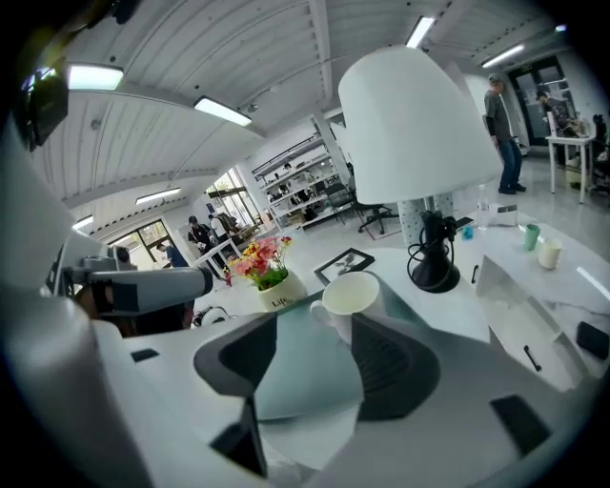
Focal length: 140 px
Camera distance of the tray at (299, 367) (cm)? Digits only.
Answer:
19.5
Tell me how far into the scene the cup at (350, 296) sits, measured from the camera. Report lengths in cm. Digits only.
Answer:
18.8
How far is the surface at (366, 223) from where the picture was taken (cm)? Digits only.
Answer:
213.3
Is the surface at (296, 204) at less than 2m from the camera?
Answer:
No.
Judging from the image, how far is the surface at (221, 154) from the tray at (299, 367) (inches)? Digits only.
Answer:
173.7
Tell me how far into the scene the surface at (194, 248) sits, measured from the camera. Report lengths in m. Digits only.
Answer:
3.803
